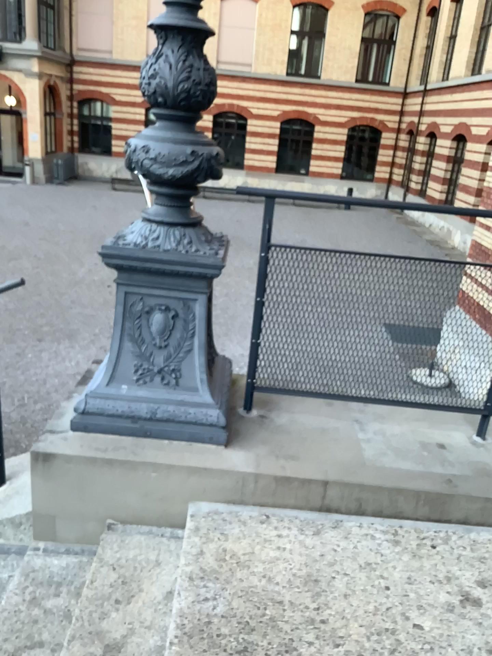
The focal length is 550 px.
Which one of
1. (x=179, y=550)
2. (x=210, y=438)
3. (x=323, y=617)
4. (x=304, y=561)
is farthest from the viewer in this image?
(x=210, y=438)

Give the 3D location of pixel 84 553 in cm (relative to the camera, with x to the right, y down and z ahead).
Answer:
(-65, 94, 222)

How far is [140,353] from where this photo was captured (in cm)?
223

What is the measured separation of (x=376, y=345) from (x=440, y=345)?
28 centimetres

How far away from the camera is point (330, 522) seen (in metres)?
2.13

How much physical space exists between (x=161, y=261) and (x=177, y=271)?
70 millimetres

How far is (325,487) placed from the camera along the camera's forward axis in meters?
2.16

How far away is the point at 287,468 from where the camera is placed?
217cm

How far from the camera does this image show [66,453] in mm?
2131

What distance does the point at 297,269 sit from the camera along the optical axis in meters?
2.29

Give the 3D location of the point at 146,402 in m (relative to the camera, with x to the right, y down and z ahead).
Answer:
(-0.40, 0.33, 2.21)

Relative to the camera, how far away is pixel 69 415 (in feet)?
7.58

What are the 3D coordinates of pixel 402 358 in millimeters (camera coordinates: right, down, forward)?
(692, 167, 2422)

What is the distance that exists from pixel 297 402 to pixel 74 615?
1.28 meters

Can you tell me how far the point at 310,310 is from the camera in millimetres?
2352

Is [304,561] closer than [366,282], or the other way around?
[304,561]

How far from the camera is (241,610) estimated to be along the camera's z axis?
1.71 meters

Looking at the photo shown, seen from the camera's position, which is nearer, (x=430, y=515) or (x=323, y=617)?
(x=323, y=617)

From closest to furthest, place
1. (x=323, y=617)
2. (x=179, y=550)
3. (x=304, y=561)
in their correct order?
1. (x=323, y=617)
2. (x=304, y=561)
3. (x=179, y=550)

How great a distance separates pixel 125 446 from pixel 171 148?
45.3 inches

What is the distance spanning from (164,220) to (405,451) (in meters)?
1.40

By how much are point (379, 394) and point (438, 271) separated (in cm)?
60

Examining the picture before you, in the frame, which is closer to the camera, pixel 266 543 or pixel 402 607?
pixel 402 607
